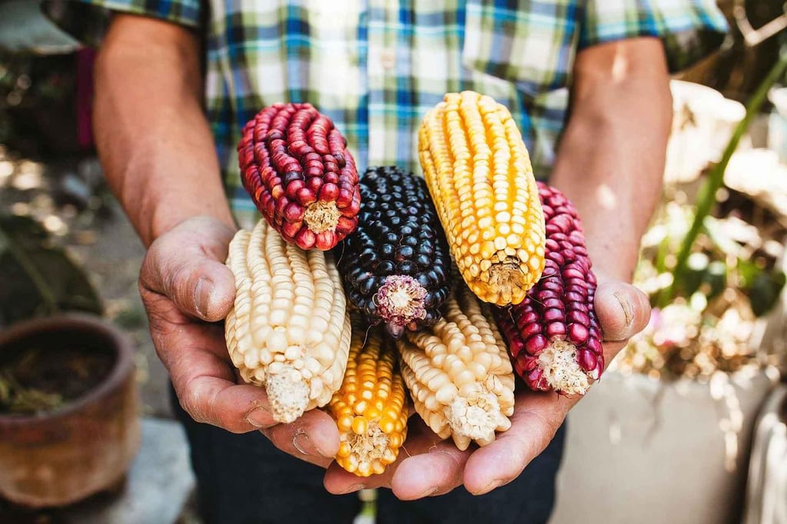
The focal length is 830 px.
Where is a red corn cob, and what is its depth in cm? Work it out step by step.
Position in the image: (558, 310)
Edge pixels: (555, 390), (561, 194)
Size in the image = √((561 − 555)² + (390 − 194)²) = 196 px
Actual size ≈ 9.7 cm
Distance from the camera = focal length × actual size ÷ size in the image = 830 × 9.7 ÷ 196 = 41.1 cm
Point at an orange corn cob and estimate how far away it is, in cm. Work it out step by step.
Position in the image: (370, 403)
Edge pixels: (367, 476), (372, 328)
Size in the image = √((372 − 367)² + (476 − 328)²) = 148 px
Actual size ≈ 7.2 cm
Distance from the camera = focal length × actual size ÷ size in the image = 830 × 7.2 ÷ 148 = 40.4 cm
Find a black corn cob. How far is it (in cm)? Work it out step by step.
Position in the image: (395, 253)
Edge pixels: (390, 167), (400, 335)
Size in the image = √((400 − 390)² + (335 − 167)²) = 168 px
Actual size ≈ 8.3 cm
Distance from the camera = focal length × actual size ÷ size in the image = 830 × 8.3 ÷ 168 = 41.0 cm
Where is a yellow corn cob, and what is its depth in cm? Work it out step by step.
Position in the image: (484, 195)
Edge pixels: (456, 93), (516, 302)
Size in the image = √((516 − 456)² + (302 − 93)²) = 217 px
Actual size ≈ 11.0 cm
Distance from the camera = focal length × actual size ÷ size in the image = 830 × 11.0 ÷ 217 = 42.1 cm
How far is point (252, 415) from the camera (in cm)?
38.7
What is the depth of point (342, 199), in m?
0.402
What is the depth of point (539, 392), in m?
0.429
